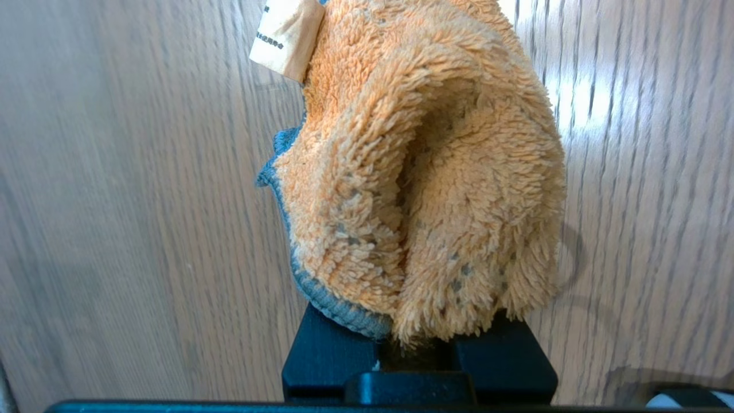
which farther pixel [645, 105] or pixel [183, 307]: pixel [183, 307]
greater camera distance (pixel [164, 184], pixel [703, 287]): pixel [164, 184]
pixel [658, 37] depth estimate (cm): 18
